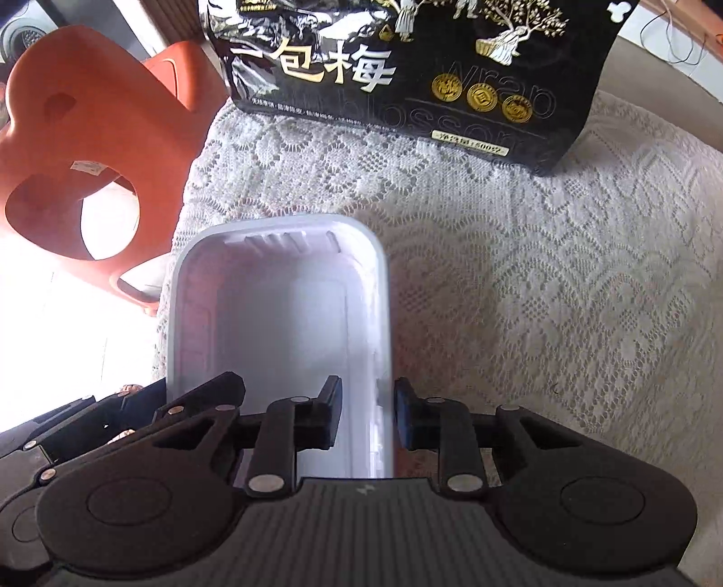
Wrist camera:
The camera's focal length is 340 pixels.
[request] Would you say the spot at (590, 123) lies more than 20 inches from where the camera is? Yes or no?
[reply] No
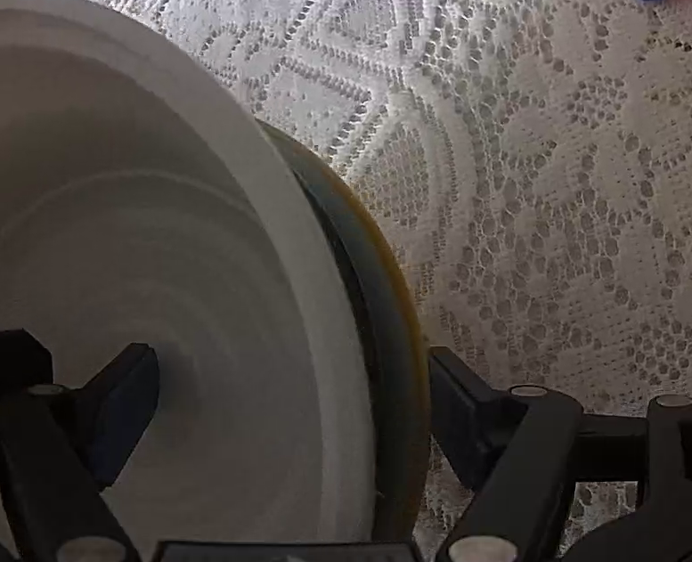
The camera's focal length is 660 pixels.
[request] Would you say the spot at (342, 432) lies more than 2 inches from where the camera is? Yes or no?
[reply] Yes
